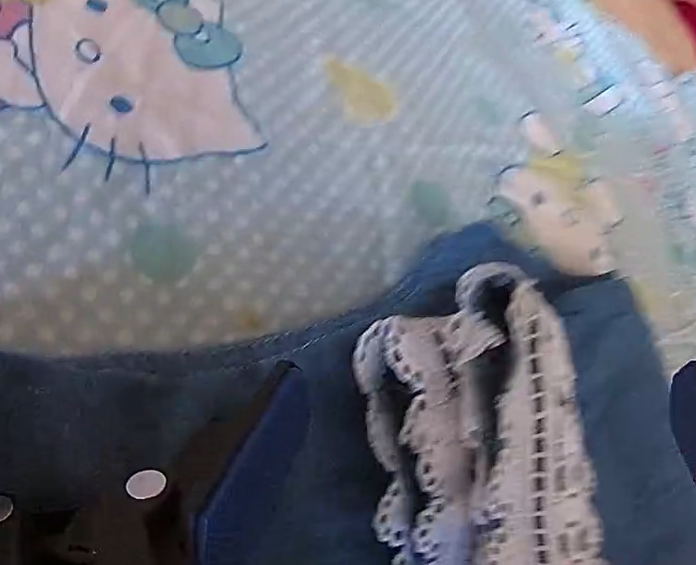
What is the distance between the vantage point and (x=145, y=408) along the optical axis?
10.7 centimetres

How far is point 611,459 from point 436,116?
0.510 ft

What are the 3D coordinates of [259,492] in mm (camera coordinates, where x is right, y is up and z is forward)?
(-16, -35, 90)

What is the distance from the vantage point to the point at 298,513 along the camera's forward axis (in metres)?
0.12

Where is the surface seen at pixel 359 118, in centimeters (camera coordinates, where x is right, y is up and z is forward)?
(0.3, 5.8, 19.7)

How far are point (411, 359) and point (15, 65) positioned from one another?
0.12 m

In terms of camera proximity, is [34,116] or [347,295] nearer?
[34,116]

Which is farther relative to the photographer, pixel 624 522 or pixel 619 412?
pixel 619 412

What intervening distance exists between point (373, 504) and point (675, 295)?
276 mm

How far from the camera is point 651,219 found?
34.0 cm

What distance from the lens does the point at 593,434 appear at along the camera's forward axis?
0.19 metres

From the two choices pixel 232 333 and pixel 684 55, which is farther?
pixel 684 55

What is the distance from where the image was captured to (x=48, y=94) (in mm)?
126

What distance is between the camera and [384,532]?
0.12 metres

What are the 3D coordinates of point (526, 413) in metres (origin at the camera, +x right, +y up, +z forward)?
(0.043, -0.033, 0.133)

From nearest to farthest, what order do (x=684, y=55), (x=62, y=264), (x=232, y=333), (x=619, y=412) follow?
(x=62, y=264), (x=232, y=333), (x=619, y=412), (x=684, y=55)

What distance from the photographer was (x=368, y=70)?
0.688ft

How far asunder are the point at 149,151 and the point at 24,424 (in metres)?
0.08

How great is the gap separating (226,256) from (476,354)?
0.07 metres

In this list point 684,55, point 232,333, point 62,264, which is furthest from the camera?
point 684,55

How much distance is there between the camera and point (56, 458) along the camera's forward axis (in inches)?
3.56

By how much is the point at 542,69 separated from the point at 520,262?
0.589 ft

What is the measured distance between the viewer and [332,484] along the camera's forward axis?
4.95 inches
